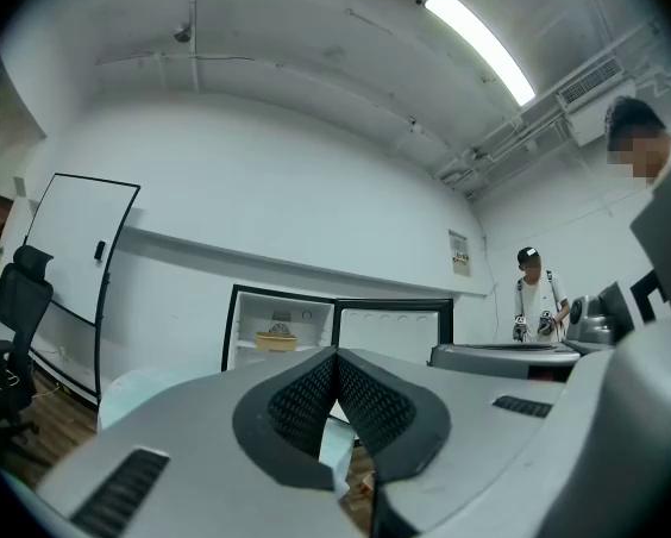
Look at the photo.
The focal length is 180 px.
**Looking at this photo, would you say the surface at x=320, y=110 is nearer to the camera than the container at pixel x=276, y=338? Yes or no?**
No.

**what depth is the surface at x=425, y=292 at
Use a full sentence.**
From the lens, the surface at x=425, y=292 is about 170 centimetres away.

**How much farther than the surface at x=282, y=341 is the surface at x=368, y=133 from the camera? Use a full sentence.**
The surface at x=368, y=133 is more remote from the camera than the surface at x=282, y=341 by 99 centimetres.

